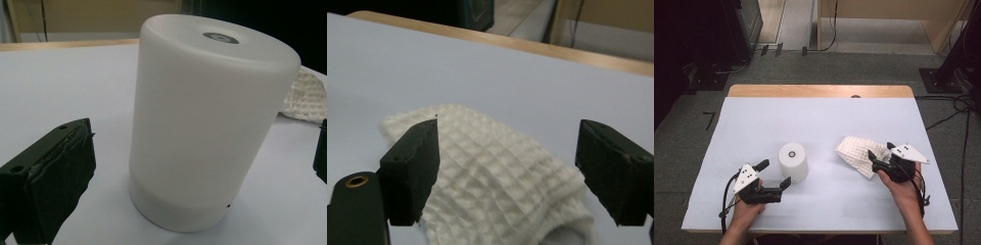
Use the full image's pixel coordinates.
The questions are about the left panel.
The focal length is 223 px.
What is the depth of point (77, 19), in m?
1.416
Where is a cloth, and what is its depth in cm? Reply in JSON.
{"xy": [307, 96], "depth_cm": 31.3}
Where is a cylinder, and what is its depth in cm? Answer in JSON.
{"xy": [204, 122], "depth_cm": 10.3}
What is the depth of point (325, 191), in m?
0.208
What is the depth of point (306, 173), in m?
0.223
